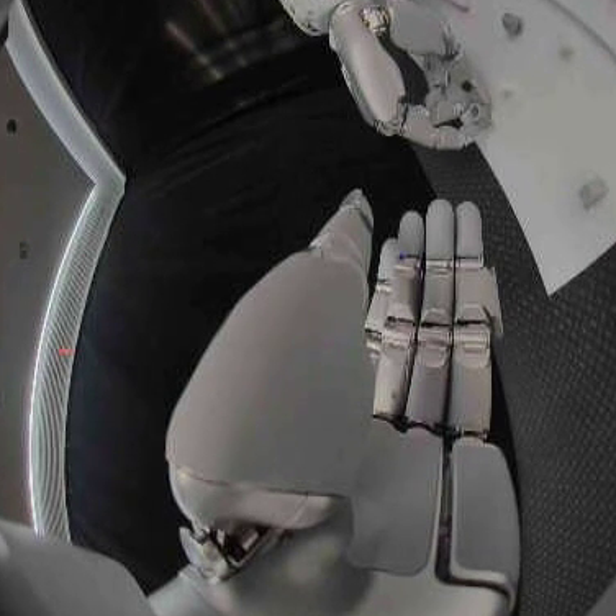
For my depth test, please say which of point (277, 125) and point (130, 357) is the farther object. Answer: Farther: point (277, 125)
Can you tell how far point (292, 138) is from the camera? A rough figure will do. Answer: Roughly 105 cm from the viewpoint.
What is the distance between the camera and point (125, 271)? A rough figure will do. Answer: 101 cm from the camera.
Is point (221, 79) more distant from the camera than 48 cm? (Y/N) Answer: Y.
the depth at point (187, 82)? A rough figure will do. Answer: Approximately 111 cm.
